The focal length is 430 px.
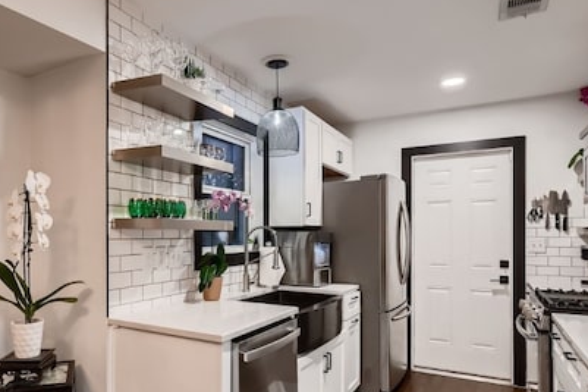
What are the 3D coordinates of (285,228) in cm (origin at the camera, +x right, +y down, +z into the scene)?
(-9, 28, 367)

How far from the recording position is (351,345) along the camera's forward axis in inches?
131

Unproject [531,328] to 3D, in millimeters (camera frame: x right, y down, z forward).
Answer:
(1317, 756, 2628)

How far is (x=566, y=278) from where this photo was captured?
3883 millimetres

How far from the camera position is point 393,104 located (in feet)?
13.5

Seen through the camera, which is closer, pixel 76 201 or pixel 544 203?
pixel 76 201

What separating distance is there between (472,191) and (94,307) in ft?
11.5

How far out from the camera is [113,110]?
6.71 ft

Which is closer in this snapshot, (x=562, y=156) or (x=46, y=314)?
(x=46, y=314)

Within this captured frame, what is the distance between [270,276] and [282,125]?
44.5 inches

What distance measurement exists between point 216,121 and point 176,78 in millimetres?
581

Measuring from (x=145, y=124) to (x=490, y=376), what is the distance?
3.70 m

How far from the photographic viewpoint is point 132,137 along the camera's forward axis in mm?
2159

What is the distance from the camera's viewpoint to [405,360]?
158 inches

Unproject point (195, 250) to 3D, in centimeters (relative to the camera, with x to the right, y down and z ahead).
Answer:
(-62, 34, 261)

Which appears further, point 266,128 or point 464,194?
point 464,194

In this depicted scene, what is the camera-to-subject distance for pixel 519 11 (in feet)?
8.26

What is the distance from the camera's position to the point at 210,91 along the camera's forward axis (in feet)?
8.70

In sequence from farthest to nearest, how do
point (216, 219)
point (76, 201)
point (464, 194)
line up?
1. point (464, 194)
2. point (216, 219)
3. point (76, 201)

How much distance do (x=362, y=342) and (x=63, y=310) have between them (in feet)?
7.81

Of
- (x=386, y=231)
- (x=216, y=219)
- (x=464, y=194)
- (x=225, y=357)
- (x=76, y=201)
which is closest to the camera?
(x=225, y=357)

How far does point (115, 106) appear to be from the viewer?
2.06 metres

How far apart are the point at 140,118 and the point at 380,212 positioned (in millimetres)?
2088
